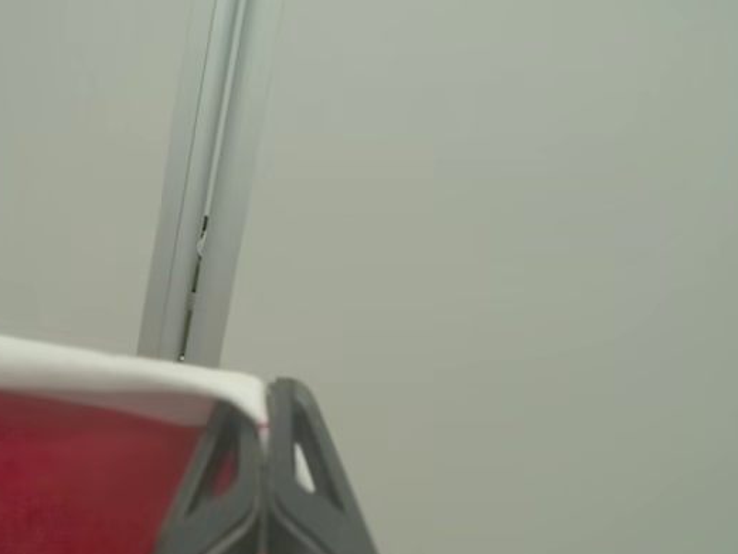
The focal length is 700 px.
the spot at (588, 407) range from camera = 0.58 meters
camera range to the spot at (473, 38) = 0.60 meters
the spot at (106, 255) depth value = 0.58 meters
the spot at (397, 17) to the spot at (694, 400) straight line = 0.38 meters
depth reading for the spot at (397, 17) = 0.60 meters
dist the spot at (48, 70) to the spot at (106, 255) = 0.17 meters
depth reading for the spot at (48, 70) = 0.59 meters
the spot at (694, 400) depth = 0.58 meters
